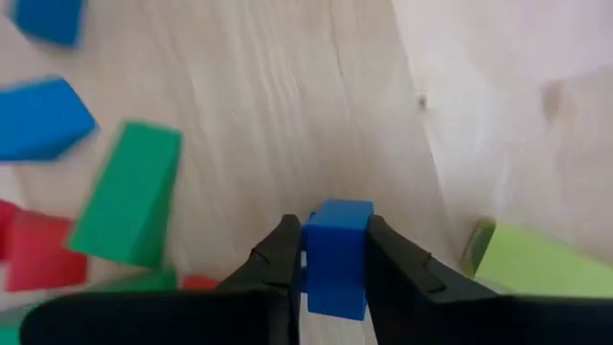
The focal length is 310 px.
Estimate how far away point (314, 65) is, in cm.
13.4
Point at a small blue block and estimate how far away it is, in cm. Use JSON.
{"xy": [335, 251], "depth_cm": 9.2}
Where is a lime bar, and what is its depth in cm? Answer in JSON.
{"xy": [536, 261], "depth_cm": 11.2}
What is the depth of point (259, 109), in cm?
13.7
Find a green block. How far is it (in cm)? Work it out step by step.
Pixel: (129, 205)
Edge pixels: (114, 260), (137, 123)
Apparent span = √((137 − 114)² + (260 − 123)²) = 139 px
True span ≈ 6.0 cm
Depth = focal length × true span / apparent span = 310 × 6.0 / 139 = 13.4 cm
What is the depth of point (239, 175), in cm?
13.9
